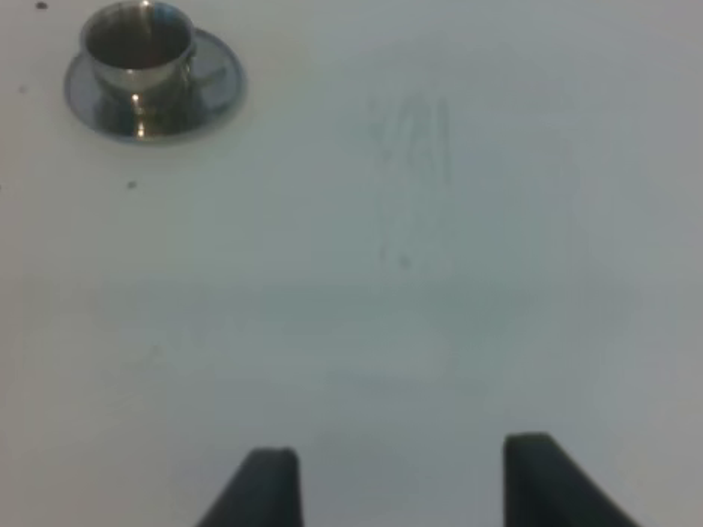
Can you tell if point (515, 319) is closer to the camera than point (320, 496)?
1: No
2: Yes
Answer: 1
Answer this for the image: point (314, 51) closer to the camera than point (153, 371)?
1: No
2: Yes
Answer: 1
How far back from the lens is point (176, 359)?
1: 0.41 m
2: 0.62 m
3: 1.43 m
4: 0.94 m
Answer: 1
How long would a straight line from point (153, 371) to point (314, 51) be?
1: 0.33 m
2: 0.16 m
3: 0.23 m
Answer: 3
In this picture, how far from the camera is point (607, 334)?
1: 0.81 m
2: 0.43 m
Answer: 2
